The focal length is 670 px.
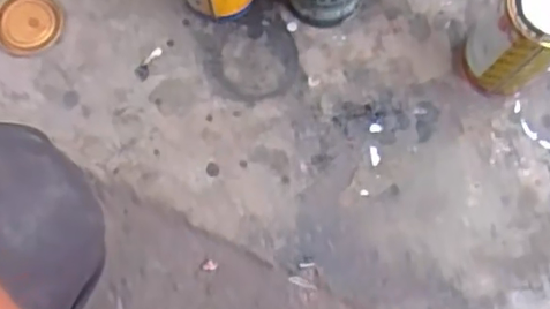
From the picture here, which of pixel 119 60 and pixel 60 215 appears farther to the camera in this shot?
pixel 119 60

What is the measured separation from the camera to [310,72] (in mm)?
622

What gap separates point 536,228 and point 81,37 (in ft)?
1.507

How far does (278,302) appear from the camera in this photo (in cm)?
58.5

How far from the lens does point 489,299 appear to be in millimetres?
576

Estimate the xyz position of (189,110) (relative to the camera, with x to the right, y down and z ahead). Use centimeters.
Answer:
(-7.9, -4.1, 62.0)

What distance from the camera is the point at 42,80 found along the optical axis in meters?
0.632

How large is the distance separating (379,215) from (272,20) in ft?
0.685

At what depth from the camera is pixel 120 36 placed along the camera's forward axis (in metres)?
0.637

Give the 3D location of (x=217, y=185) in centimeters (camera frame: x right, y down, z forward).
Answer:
(-5.2, 2.8, 60.5)

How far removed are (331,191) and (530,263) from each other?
7.35 inches

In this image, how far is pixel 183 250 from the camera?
59.8 centimetres

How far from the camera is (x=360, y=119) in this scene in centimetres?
61.4

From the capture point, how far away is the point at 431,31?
24.74 inches

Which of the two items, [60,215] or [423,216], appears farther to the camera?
[423,216]

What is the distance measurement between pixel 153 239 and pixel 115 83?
15.1cm

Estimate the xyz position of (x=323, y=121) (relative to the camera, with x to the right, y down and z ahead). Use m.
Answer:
(0.045, -0.031, 0.615)

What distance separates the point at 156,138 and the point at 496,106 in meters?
0.317

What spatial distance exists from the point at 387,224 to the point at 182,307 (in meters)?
0.196

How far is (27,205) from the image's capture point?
0.377 meters
